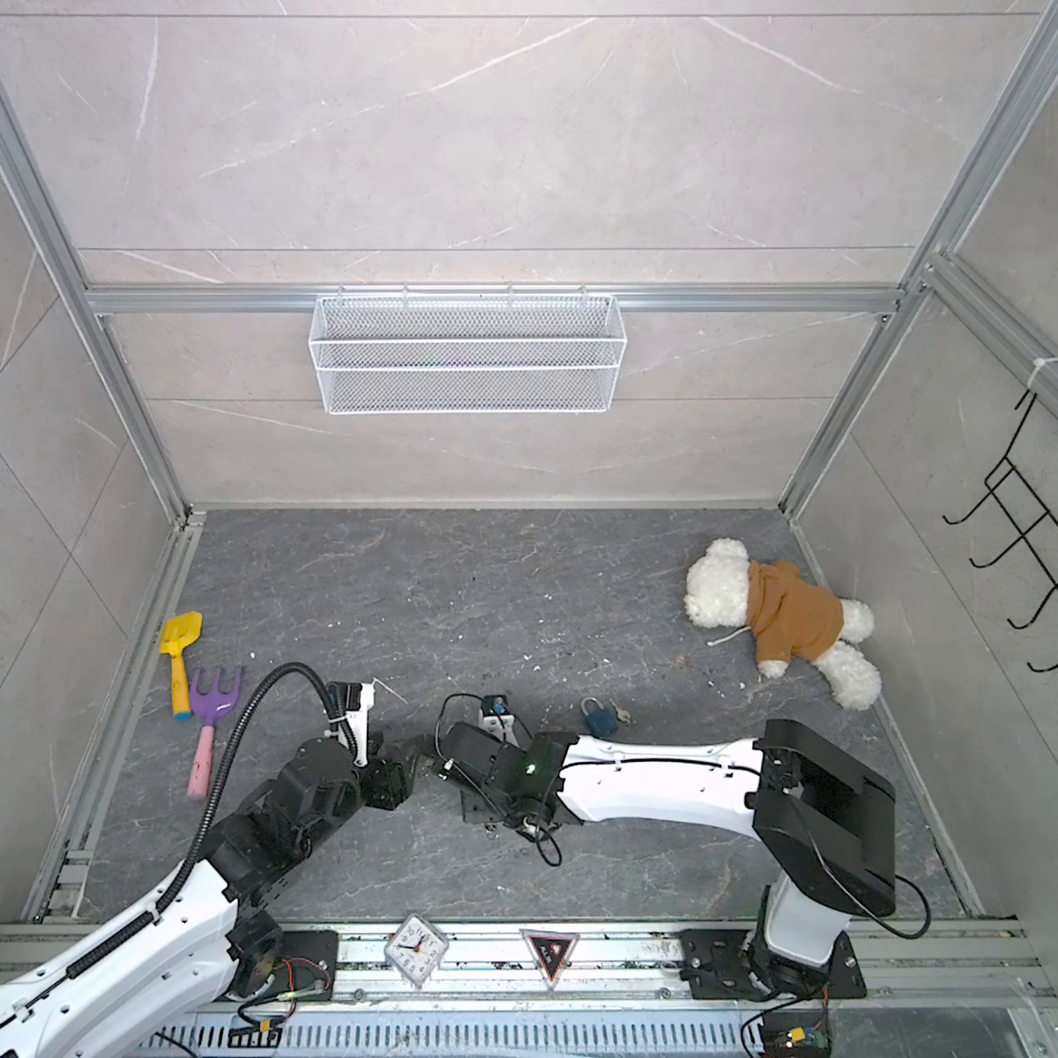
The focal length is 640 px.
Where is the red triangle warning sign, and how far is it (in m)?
(550, 949), 0.754 m
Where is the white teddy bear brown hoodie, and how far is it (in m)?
(788, 616), 0.978 m
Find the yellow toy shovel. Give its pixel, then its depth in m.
(182, 631), 1.033 m
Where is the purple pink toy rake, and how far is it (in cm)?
(219, 703), 95.7 cm
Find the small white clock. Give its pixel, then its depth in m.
(417, 949), 0.747 m
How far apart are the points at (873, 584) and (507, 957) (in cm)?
83.2
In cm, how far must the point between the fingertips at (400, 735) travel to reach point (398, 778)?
9.2
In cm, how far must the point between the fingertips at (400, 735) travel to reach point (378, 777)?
10.6
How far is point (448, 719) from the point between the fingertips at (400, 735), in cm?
15.6
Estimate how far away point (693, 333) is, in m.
0.997
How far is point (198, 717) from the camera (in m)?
0.950
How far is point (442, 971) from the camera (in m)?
0.753
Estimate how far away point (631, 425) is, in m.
1.132
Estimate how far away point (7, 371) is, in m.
0.799
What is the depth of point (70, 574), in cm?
93.5
